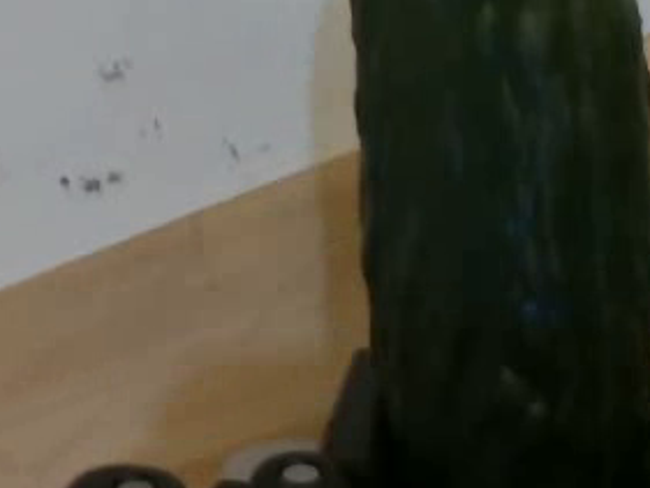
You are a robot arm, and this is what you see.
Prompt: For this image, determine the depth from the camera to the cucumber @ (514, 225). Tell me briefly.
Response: It's roughly 0.142m from the lens.

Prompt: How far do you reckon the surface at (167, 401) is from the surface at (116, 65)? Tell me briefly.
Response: Around 0.076m, point to point.

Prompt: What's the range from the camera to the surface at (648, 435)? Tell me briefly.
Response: The camera is 0.150m from the surface at (648, 435).

